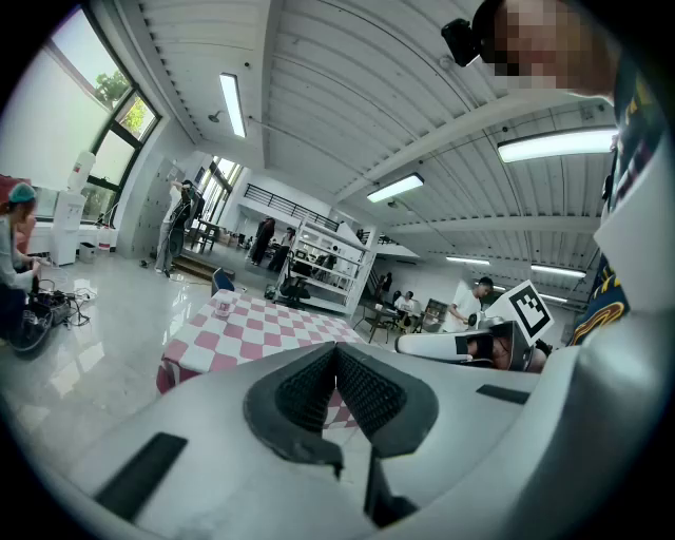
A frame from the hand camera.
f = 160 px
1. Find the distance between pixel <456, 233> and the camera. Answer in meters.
3.343 m.
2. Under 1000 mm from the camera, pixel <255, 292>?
No.
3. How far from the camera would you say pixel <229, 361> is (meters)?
0.350 m.
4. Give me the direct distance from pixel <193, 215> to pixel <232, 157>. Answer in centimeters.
191.8 cm.
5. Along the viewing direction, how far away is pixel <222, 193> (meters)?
4.386 m.
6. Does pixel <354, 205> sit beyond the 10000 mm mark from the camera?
No.
